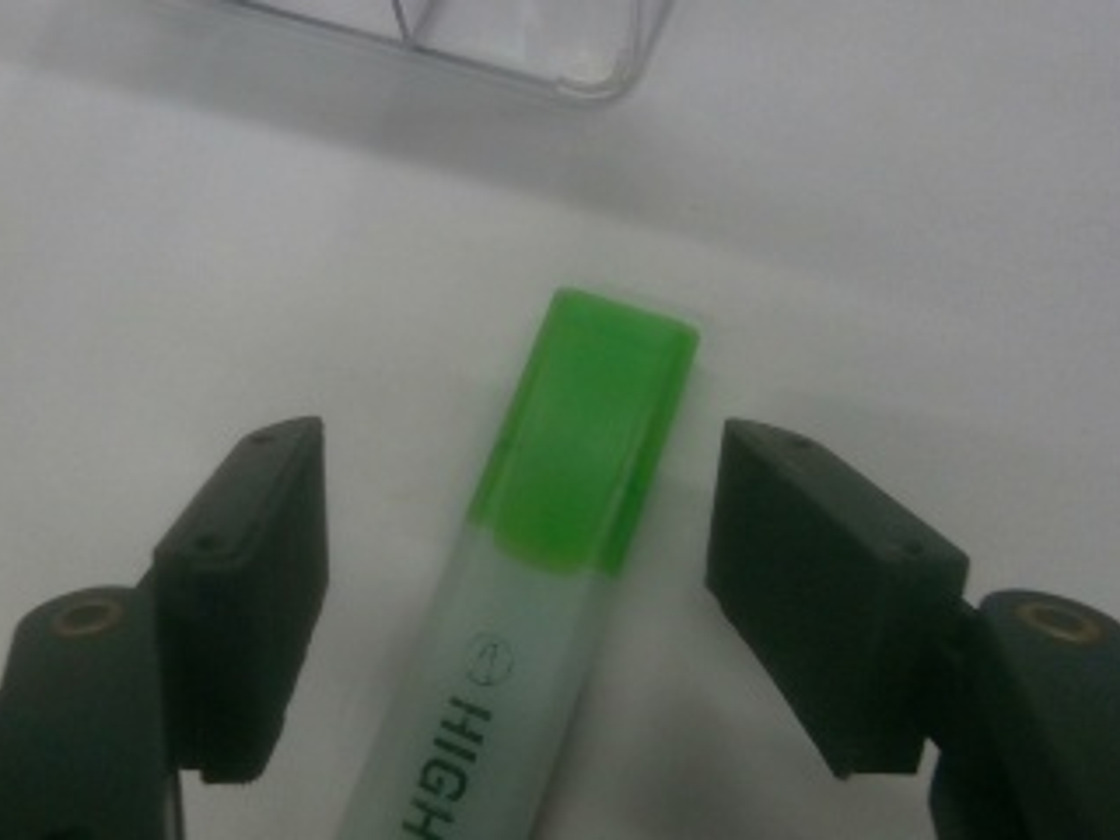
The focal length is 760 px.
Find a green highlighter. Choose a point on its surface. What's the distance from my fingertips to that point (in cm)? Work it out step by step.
Where the fingertips would meet: pixel (510, 465), depth ≈ 11.2 cm
Green highlighter: pixel (463, 754), depth ≈ 10.3 cm
Ahead = object depth − fingertip depth = 10.3 − 11.2 = -0.9 cm
Right of the fingertips ≈ -0.7 cm
Down from the fingertips ≈ 3.9 cm
Total distance = √(ahead² + right² + down²) = √((-0.9)² + (-0.7)² + 3.9²) = 4.1 cm
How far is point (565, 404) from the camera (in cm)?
11.4
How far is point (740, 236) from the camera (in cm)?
13.0
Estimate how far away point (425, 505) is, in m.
0.127
